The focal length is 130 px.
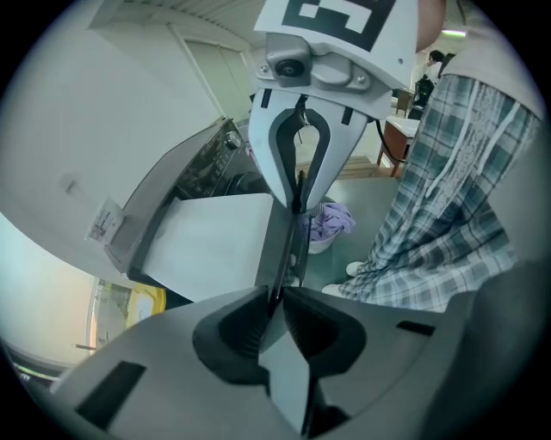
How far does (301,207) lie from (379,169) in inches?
65.71

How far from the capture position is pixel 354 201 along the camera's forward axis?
1.02 m

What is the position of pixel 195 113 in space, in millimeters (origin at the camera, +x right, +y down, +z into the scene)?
(-957, -1330, 1142)

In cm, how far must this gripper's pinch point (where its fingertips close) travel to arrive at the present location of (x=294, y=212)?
7.2

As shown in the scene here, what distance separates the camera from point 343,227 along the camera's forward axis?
25.87 inches

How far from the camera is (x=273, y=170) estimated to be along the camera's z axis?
11.9cm

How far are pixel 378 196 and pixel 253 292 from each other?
1.34 m

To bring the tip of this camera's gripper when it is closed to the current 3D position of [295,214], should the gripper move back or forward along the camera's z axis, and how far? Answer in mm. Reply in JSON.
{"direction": "forward", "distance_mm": 29}

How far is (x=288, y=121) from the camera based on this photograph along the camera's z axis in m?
0.10

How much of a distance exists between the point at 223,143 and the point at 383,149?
5.224ft

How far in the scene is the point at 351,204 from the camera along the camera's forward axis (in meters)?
1.02

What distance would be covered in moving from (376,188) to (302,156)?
4.515 feet

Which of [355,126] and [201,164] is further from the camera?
[201,164]

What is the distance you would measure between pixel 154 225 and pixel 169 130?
1357mm

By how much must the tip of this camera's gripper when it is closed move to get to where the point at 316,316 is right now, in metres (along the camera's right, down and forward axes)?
(0.017, 0.002, -0.045)

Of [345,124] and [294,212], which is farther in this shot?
[294,212]

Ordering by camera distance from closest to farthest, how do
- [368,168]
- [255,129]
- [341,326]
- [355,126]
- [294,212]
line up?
1. [341,326]
2. [355,126]
3. [255,129]
4. [294,212]
5. [368,168]

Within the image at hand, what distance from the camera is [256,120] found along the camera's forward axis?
0.319ft

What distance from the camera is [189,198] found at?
0.900 ft

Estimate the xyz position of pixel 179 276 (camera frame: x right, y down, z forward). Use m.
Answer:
(-0.142, 0.081, 0.162)

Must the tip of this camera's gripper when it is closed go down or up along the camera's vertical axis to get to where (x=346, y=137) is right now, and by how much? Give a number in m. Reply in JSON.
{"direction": "up", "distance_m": 0.122}

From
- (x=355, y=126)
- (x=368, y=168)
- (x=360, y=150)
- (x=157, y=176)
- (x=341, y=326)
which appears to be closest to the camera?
(x=341, y=326)

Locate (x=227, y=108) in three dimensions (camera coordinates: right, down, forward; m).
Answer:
(-0.829, -2.039, 1.800)

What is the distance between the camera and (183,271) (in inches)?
6.47

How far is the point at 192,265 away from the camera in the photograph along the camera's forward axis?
16.7 cm

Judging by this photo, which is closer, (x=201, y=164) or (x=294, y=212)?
(x=294, y=212)

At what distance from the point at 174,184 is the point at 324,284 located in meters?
0.94
